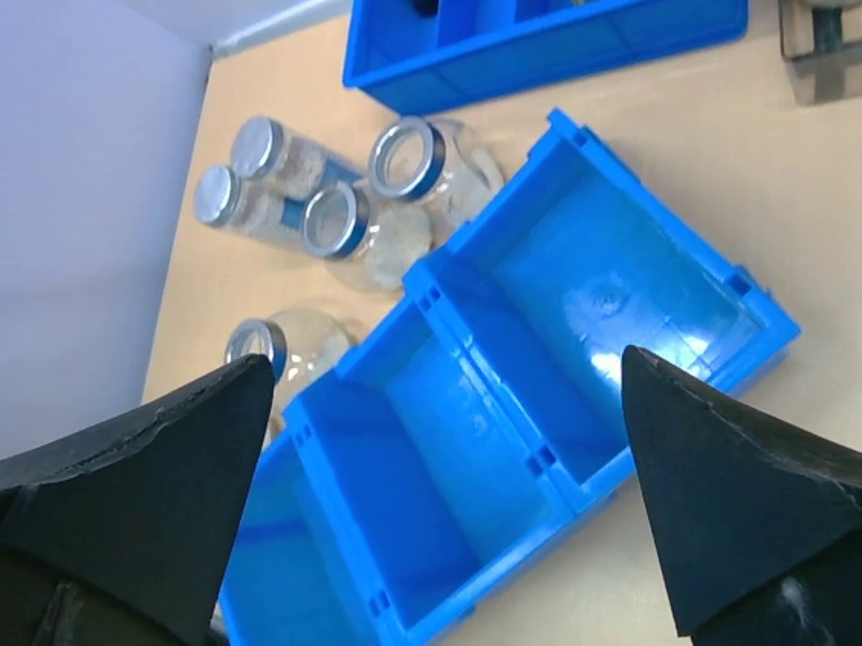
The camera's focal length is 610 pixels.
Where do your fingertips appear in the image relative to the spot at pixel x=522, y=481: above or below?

Above.

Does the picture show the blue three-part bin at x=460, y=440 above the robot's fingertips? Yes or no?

No.

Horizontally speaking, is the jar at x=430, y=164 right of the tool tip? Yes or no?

No.

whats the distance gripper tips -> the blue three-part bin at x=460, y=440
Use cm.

37.4 centimeters.

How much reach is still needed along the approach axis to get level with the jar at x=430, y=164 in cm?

28.4 centimeters.

